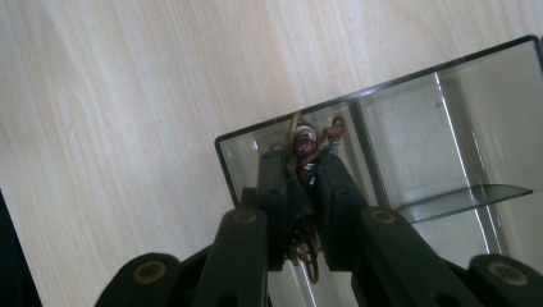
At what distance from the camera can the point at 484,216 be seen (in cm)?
14.9

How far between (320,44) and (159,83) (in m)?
0.092

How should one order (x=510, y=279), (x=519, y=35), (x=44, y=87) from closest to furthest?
(x=510, y=279) < (x=519, y=35) < (x=44, y=87)

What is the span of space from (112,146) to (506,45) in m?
0.220

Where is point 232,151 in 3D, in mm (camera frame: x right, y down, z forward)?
(-22, -1, 158)

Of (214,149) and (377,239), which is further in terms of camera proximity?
(214,149)

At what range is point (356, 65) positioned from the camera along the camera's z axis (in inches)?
5.81

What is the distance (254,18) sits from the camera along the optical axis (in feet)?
0.491

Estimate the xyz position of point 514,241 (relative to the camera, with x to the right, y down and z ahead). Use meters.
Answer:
(0.131, 0.047, 0.149)

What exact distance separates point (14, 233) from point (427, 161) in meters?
0.252

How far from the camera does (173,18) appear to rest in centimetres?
15.3

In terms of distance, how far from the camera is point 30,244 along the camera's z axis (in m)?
0.173

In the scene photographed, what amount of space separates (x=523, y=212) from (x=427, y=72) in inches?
3.58

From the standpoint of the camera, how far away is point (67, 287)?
0.570ft

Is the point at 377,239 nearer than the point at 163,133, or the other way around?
the point at 377,239

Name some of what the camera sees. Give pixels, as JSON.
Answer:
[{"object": "clear smoked organiser box", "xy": [448, 120]}]

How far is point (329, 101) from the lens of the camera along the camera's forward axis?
150mm

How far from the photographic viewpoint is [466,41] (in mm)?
142
